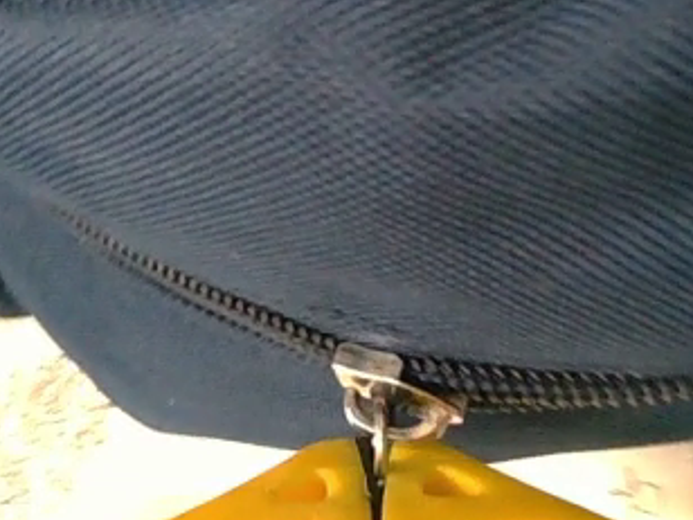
point (502,37) depth from viewpoint: 6 centimeters.
point (194,118) depth from viewpoint: 7 centimeters.
point (457,311) depth from viewpoint: 8 centimeters.
point (496,111) depth from viewpoint: 6 centimeters.
point (5,415) depth from viewpoint: 25 centimeters.
point (30,48) depth from viewpoint: 7 centimeters.
